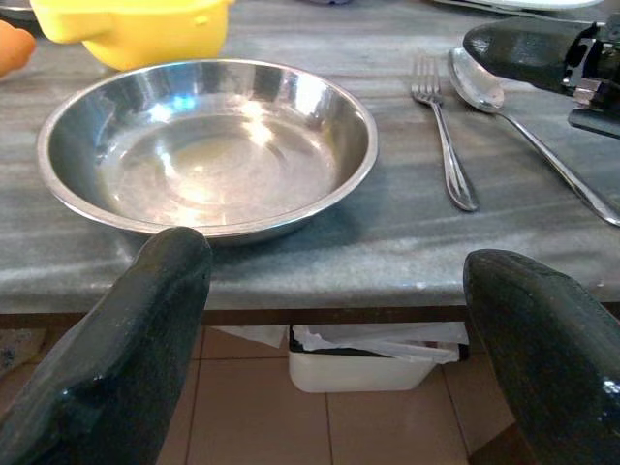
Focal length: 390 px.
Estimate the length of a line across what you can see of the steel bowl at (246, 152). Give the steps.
Physical span ≈ 15.2 cm
Endpoints: (38, 152), (377, 152)
Span in the image = 377 - 38 = 339 px
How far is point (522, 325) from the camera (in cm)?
7.5
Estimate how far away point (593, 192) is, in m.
0.230
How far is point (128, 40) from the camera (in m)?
0.235
